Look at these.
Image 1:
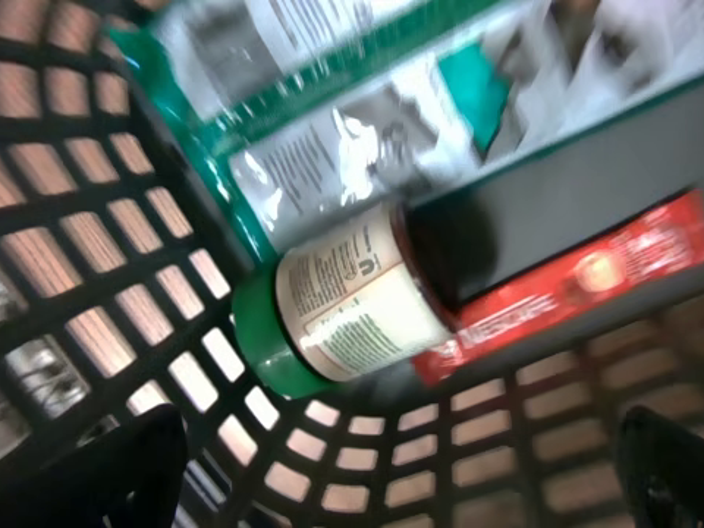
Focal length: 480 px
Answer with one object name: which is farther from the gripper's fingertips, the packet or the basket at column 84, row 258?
The packet.
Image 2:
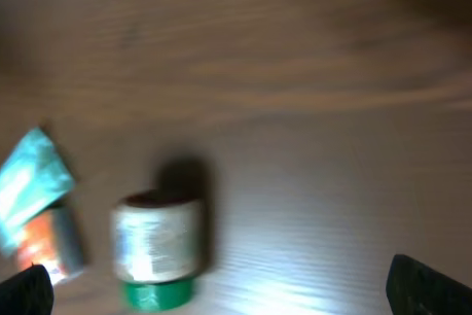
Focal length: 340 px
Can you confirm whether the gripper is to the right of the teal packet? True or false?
True.
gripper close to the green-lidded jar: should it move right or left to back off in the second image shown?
Right.
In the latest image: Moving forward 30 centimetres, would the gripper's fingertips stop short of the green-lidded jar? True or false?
False.
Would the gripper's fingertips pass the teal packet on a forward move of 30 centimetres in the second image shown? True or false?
True.
